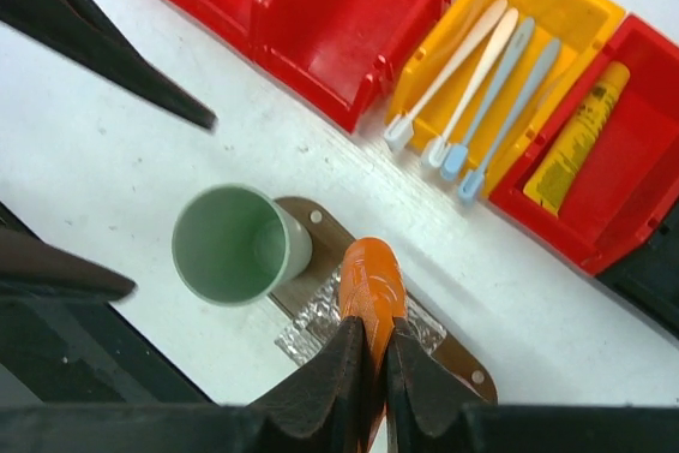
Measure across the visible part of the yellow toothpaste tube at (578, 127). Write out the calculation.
Real size ≈ 14.3 cm
Edge pixels: (539, 204), (612, 62)
Apparent size = sqrt((612 - 539)^2 + (204 - 62)^2) = 160 px
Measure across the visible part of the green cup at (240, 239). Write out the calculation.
Real size ≈ 9.1 cm
Edge pixels: (181, 279), (285, 210)
Apparent size = sqrt((285 - 181)^2 + (279 - 210)^2) = 125 px
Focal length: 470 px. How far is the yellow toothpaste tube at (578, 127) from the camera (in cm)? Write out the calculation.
Distance from the camera = focal length * real size / apparent size = 470 * 14.3 / 160 = 42.0 cm
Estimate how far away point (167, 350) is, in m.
0.51
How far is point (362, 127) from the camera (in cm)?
47.8
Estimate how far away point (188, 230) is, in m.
0.35
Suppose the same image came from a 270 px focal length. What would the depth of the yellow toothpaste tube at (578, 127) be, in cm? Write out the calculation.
Distance from the camera = focal length * real size / apparent size = 270 * 14.3 / 160 = 24.1 cm
